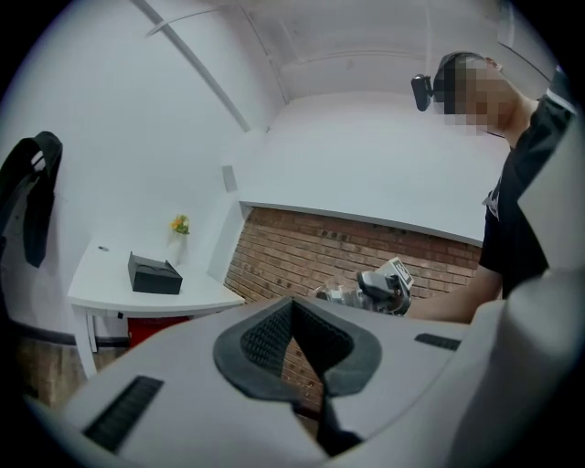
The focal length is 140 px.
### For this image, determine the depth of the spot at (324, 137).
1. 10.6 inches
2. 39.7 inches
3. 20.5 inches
2.

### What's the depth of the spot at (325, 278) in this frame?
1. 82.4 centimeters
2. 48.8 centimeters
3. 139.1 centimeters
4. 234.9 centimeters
1.

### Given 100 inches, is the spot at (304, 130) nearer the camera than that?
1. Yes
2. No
1.

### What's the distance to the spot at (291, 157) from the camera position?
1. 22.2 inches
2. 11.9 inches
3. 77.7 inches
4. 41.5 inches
4.

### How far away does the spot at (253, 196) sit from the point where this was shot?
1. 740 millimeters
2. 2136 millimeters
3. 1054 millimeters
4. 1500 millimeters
3.

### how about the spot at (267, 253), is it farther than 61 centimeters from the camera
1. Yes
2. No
1.

